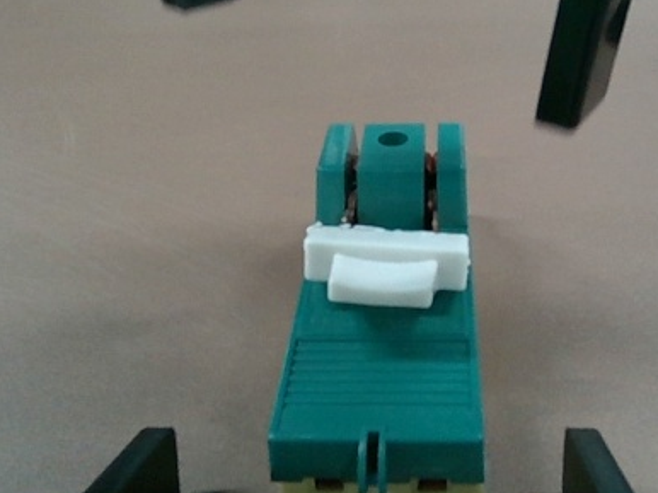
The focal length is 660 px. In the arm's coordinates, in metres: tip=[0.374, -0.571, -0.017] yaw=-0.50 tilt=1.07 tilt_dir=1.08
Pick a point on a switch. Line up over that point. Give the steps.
Switch: at (380, 333)
Spot straight below the gripper: (369, 468)
Offset right in the picture ≈ 0.005 m
Offset up in the picture ≈ 0.007 m
Picture right, in the arm's axes = (cos(yaw), sin(yaw)) = (cos(-0.50), sin(-0.50)) = (0.878, -0.479)
Picture up, in the arm's axes = (-sin(yaw), cos(yaw)) = (0.479, 0.878)
Move = offset right × picture right + offset up × picture up = 0.005 × (0.878, -0.479) + 0.007 × (0.479, 0.878) = (0.008, 0.004) m
Goal = tip + move = (0.374, -0.571) + (0.008, 0.004) = (0.382, -0.567) m
Length of the move = √(0.008² + 0.004²) = 0.009 m
Already lined up (within 0.02 m)? 0.009 < 0.02, so yes
